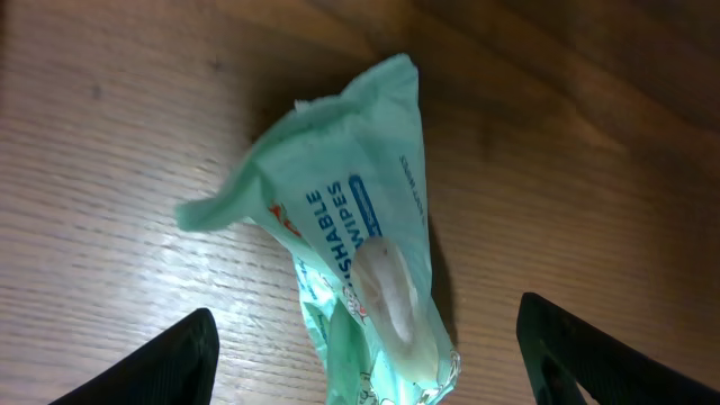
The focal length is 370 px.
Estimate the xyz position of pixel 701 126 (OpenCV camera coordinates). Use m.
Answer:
(0.146, -0.031, 0.153)

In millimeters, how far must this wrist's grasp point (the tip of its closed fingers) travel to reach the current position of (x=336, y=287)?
14

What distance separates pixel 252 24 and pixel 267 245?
76 millimetres

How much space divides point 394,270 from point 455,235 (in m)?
0.06

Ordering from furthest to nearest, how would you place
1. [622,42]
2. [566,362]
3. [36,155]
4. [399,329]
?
[622,42], [36,155], [399,329], [566,362]

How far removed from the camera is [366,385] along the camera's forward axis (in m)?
0.11

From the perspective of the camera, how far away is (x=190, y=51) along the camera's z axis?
116mm

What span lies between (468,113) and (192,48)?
0.320ft

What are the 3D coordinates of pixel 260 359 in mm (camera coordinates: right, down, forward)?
(-39, 65, 148)

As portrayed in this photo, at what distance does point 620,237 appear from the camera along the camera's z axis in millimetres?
160

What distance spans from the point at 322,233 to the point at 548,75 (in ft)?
0.35

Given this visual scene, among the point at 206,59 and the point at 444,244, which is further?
the point at 444,244

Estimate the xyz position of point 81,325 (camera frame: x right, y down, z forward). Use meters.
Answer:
(-0.101, 0.046, 0.133)

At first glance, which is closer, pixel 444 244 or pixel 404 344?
pixel 404 344

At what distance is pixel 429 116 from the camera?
134 millimetres

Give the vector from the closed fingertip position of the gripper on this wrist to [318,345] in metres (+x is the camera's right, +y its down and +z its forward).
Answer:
(-0.014, 0.019, 0.040)

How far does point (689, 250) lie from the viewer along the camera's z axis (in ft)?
0.55

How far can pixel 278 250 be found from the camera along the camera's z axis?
13.8 centimetres

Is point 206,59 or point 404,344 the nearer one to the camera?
point 404,344

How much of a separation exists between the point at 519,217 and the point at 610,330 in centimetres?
8.1

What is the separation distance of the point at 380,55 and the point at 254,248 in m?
0.08

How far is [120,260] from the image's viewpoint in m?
0.13

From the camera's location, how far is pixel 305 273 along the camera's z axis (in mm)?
130

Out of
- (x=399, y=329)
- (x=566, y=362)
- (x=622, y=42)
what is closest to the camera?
(x=566, y=362)

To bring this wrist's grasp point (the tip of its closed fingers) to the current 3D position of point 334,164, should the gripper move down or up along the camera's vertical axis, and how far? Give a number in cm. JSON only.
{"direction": "up", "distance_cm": 4.5}

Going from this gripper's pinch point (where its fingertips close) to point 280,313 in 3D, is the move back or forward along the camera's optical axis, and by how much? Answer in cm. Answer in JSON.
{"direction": "forward", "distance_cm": 4.9}

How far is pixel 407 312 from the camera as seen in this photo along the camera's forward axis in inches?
3.82
